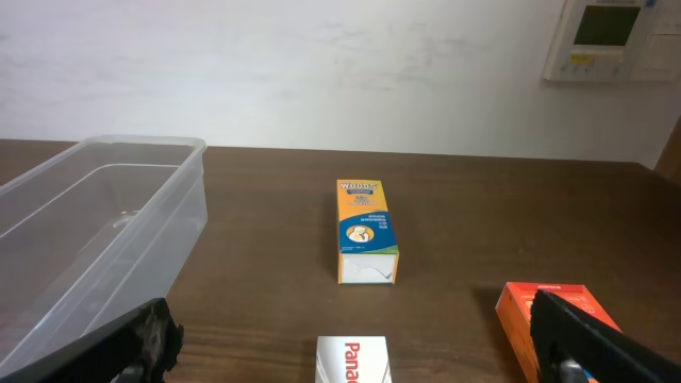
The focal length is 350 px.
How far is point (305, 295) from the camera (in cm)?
32.6
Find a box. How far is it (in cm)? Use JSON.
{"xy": [367, 243], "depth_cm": 33.4}
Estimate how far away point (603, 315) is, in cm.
26.1
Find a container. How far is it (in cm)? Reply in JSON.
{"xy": [104, 217], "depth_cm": 40.2}
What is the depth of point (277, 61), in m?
0.56
